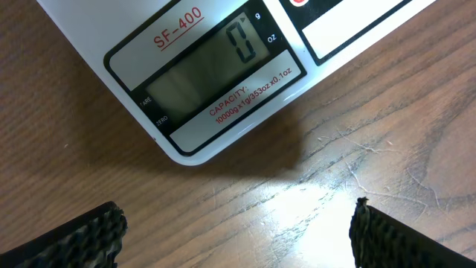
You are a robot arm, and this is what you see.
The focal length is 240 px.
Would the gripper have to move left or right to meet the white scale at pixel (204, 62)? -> Left for the white scale at pixel (204, 62).
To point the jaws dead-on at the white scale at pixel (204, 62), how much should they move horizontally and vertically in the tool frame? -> Shift 14 mm to the left and 54 mm up.
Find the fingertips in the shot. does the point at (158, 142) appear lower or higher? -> The point at (158, 142) is higher in the shot.
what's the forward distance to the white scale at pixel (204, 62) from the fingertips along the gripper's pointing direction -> That'd be 34 mm.
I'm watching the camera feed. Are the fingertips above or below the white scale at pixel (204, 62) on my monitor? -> The fingertips appear below the white scale at pixel (204, 62) in the picture.
